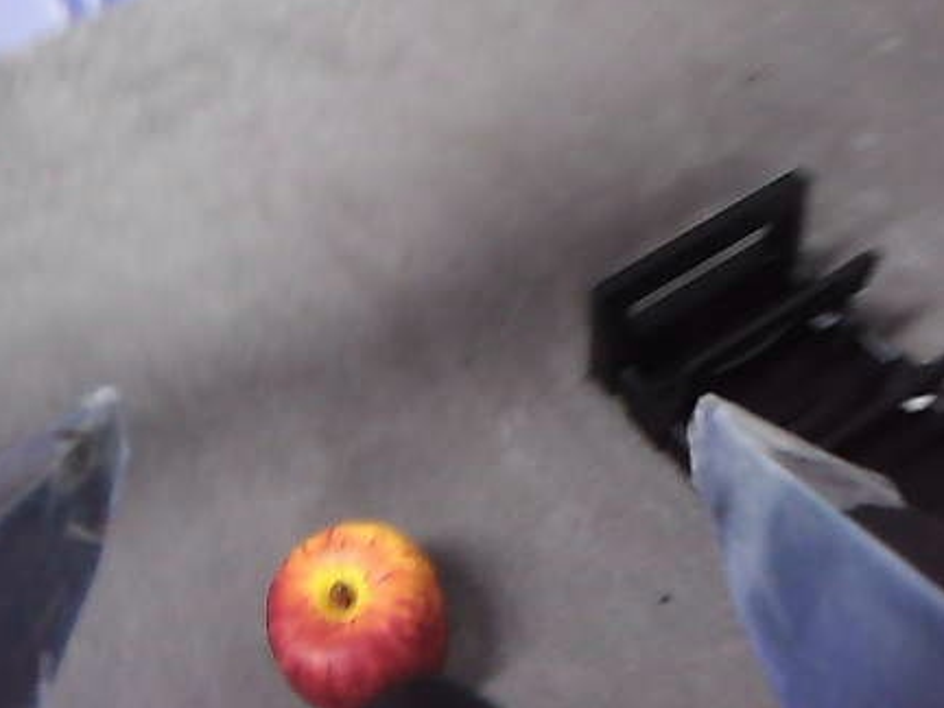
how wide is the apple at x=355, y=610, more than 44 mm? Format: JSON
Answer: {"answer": true}
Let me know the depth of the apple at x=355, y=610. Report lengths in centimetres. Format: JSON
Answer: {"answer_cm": 37.1}
